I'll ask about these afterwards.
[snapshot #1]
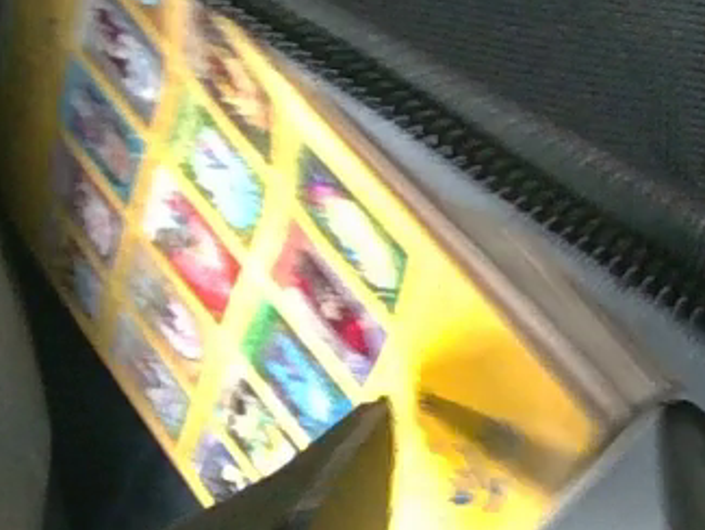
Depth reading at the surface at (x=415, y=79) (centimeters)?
10.5

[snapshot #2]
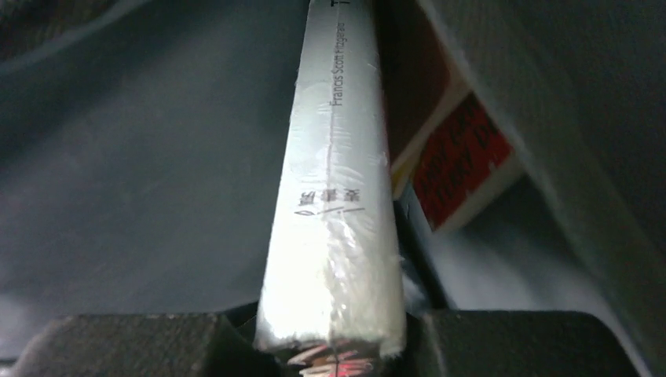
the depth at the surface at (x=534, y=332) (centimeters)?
3.2

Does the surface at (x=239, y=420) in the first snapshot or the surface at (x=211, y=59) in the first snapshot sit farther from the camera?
surface at (x=239, y=420) in the first snapshot

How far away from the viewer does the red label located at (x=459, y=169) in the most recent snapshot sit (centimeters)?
17.1

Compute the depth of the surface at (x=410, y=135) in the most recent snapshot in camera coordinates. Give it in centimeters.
18.6

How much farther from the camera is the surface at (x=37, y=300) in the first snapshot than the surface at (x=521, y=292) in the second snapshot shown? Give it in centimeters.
5.2

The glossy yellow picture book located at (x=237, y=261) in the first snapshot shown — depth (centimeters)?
17.3

